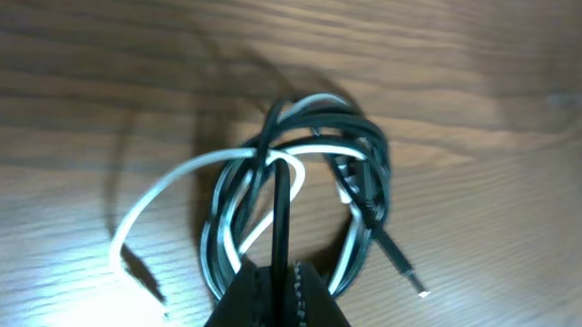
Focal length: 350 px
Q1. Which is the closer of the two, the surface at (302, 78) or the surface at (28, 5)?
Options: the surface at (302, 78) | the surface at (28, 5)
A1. the surface at (28, 5)

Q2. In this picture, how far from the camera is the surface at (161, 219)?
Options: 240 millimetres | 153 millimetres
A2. 153 millimetres

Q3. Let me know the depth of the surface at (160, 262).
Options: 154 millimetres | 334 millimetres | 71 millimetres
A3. 154 millimetres

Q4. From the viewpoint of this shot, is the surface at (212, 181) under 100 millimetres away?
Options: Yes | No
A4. No

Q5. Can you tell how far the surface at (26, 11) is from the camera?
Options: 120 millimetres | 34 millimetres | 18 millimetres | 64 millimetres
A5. 120 millimetres

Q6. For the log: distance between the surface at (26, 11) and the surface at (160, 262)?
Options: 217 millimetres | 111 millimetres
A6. 111 millimetres

